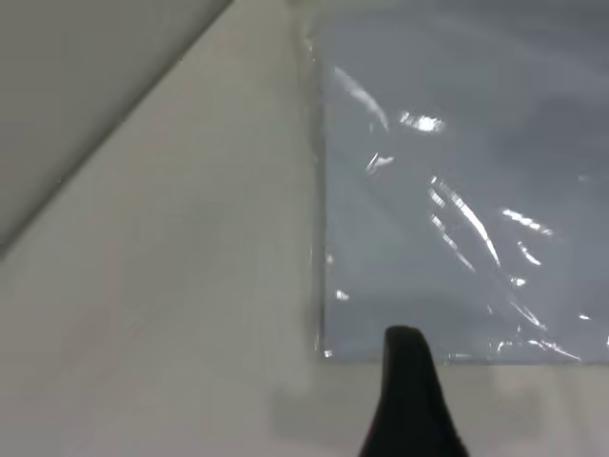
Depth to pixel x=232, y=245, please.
roughly 39.3 cm

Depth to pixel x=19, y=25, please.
roughly 36.7 cm

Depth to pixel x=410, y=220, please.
roughly 37.7 cm

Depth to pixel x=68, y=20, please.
roughly 39.3 cm

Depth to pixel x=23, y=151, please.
roughly 40.8 cm

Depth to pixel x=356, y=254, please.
roughly 38.0 cm

